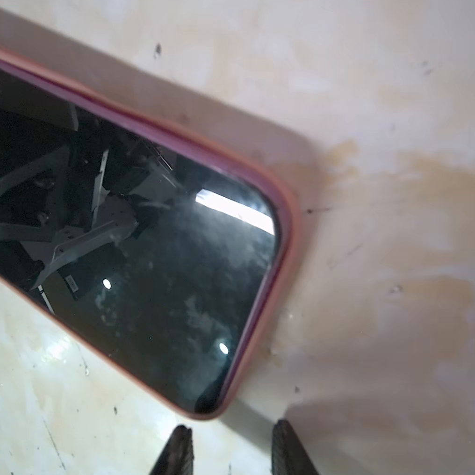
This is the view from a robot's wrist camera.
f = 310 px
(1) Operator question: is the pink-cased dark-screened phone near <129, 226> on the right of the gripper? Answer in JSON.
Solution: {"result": false}
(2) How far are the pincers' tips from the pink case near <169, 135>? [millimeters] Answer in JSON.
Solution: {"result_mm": 82}
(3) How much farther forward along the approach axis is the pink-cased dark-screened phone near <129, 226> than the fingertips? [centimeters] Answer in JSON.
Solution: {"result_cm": 1.9}
